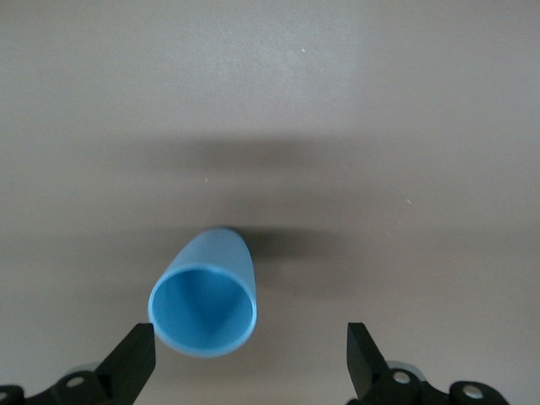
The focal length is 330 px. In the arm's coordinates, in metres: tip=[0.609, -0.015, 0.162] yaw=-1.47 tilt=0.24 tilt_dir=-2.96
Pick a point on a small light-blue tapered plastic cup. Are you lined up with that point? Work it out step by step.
Small light-blue tapered plastic cup: pixel (201, 303)
Where the gripper would land: (258, 211)
Gap right in the image ≈ -0.054 m
Gap up in the image ≈ -0.071 m
Image right, in the arm's axes = (cos(yaw), sin(yaw)) = (cos(-1.47), sin(-1.47)) = (0.101, -0.995)
Image up, in the arm's axes = (-sin(yaw), cos(yaw)) = (0.995, 0.101)
Move = gap right × image right + gap up × image up = -0.054 × (0.101, -0.995) + (-0.071) × (0.995, 0.101) = (-0.076, 0.047) m
New position = tip + move = (0.609, -0.015) + (-0.076, 0.047) = (0.533, 0.032) m
Distance to move = √((-0.076)² + 0.047²) = 0.089 m
Lined up (within 0.02 m)? 0.089 ≥ 0.02, so no
